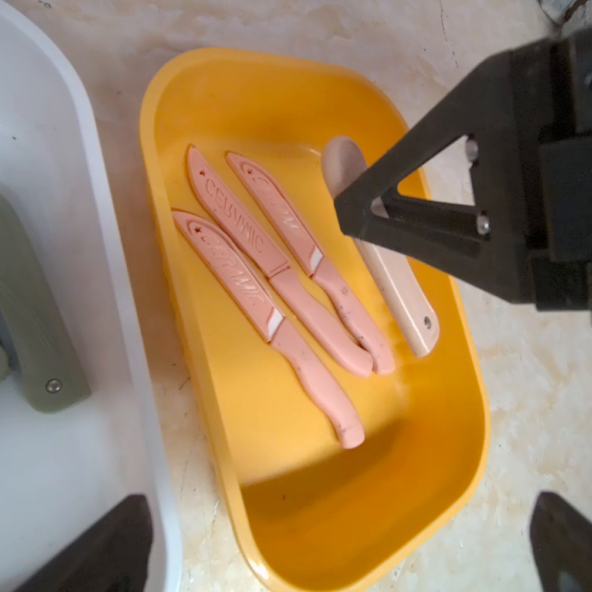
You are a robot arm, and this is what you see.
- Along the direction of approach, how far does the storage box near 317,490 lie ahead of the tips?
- Close to 10.0 centimetres.
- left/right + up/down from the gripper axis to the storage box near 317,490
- Move 1.2 centimetres left and 12.2 centimetres down.
